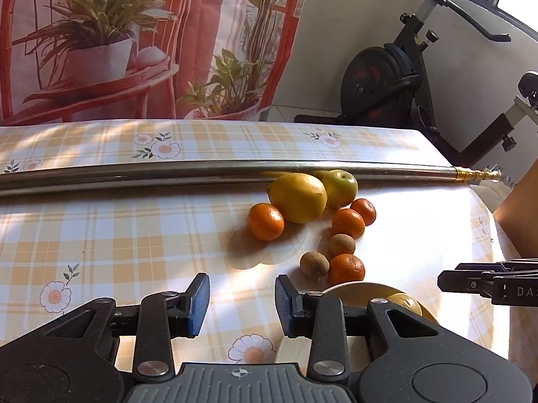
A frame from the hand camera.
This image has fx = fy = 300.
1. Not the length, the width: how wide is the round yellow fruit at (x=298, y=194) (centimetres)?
About 6.3 centimetres, judging by the image.
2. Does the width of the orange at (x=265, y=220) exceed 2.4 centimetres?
yes
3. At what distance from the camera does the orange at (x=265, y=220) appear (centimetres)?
That's 28.9 centimetres.
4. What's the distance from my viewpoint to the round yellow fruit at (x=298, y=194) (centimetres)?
Roughly 30.1 centimetres from the viewpoint.
